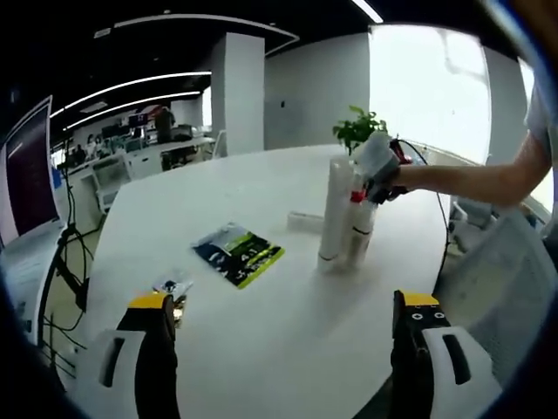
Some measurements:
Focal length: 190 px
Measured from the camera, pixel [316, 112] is 2.8 m away.
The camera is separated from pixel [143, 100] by 3.6 m.
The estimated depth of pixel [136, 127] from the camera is 3.1 m.
